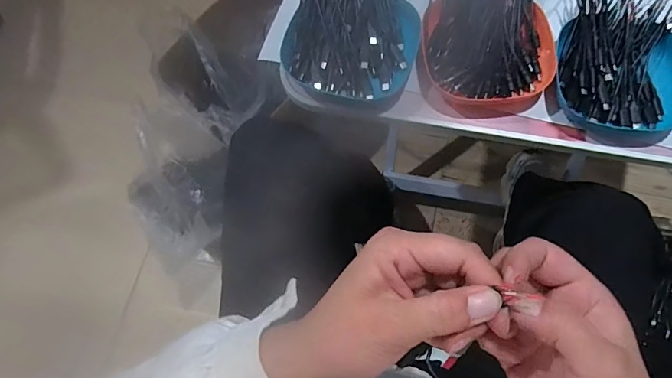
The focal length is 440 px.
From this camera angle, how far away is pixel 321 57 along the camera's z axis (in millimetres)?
470

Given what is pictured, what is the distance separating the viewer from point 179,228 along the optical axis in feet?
2.49

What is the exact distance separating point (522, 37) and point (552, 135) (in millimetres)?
114

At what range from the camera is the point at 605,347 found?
0.19m

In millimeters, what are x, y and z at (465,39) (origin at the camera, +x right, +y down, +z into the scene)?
(142, -162, 462)

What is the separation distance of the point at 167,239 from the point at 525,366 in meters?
0.65

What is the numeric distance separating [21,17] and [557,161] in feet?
4.70

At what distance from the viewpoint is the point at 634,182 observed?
0.93 m

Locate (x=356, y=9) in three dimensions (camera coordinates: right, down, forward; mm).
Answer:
(25, -196, 483)

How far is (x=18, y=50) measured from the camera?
4.256 feet

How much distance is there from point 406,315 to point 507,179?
0.69m

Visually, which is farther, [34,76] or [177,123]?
[34,76]

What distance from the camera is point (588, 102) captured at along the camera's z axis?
16.57 inches

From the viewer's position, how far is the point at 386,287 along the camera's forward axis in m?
0.23

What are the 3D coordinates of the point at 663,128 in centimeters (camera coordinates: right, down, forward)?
(34.1, -6.3, 41.5)

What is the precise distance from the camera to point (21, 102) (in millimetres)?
1162

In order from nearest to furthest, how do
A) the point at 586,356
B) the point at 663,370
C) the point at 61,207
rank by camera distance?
the point at 586,356, the point at 663,370, the point at 61,207

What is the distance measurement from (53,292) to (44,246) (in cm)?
13.7

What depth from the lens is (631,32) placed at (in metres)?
0.43

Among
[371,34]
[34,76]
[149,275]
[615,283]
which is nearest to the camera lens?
[615,283]

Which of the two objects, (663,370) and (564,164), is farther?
(564,164)

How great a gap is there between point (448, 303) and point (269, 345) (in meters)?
0.12
